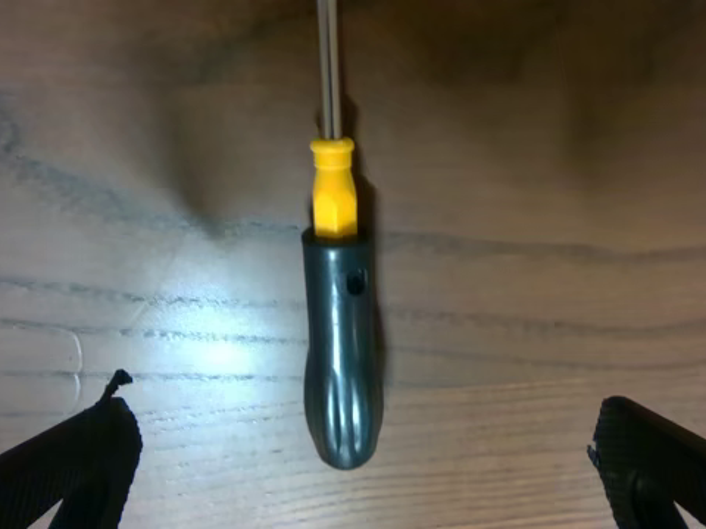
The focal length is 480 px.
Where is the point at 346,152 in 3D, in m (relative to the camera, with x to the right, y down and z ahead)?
(-0.001, -0.026, 0.112)

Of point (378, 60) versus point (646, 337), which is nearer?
point (378, 60)

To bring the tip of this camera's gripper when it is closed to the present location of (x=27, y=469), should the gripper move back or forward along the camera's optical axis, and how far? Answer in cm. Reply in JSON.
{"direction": "back", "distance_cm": 2.9}

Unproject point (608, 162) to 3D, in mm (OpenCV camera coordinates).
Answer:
(71, -28, 130)

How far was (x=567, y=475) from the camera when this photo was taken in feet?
0.60

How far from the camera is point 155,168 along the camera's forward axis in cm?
12.0

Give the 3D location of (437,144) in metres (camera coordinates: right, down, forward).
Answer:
(0.022, -0.031, 0.124)

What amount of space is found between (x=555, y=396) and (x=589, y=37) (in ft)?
0.37

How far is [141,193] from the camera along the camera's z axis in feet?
0.40

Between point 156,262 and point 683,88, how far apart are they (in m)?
0.15

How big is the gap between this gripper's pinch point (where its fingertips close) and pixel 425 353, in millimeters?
61

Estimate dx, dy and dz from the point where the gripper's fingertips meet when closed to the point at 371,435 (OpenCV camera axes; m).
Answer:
(0.004, 0.016, 0.045)

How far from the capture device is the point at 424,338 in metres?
0.15

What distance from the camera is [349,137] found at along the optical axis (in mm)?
121

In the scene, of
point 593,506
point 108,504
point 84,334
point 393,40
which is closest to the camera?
point 108,504

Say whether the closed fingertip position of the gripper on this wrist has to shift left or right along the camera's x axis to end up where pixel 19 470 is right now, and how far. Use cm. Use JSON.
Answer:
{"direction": "left", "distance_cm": 4.7}

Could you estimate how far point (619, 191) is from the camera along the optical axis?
0.439 feet

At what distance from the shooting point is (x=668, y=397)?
17.0cm

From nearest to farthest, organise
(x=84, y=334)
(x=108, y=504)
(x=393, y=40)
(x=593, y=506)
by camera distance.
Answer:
(x=108, y=504)
(x=393, y=40)
(x=84, y=334)
(x=593, y=506)

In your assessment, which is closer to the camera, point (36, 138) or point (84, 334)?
point (36, 138)

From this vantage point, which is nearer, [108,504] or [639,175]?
[108,504]

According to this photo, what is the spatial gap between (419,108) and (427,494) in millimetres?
141

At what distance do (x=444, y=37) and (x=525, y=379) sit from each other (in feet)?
0.36

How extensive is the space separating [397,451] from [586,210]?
0.10 metres

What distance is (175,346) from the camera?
0.469 ft

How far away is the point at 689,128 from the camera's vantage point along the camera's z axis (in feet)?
0.42

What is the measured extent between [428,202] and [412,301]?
1.24 inches
